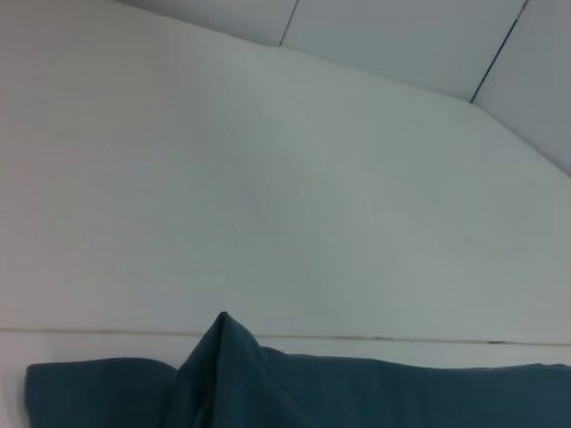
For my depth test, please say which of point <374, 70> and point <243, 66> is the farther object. I think point <374, 70>.
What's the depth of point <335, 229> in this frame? Roughly 54.6 centimeters.
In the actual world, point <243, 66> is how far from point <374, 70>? approx 29.8 centimeters
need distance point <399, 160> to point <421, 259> They're about 21.7 centimeters apart.
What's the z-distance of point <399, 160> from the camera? Point <399, 160> sits about 75.7 centimeters away.
